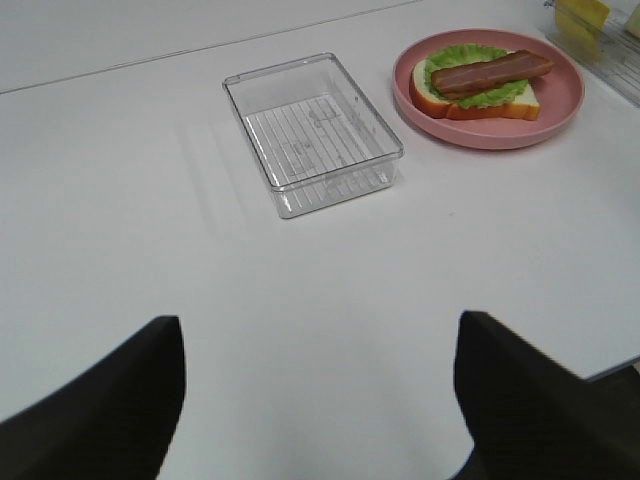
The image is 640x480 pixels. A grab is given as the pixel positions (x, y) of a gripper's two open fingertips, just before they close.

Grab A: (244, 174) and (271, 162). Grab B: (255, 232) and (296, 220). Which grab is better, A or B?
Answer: A

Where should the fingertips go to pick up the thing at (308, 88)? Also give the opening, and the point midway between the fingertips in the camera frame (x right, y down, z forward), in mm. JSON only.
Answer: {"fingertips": [[344, 128], [386, 116]], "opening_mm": 50, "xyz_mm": [51, -104, 535]}

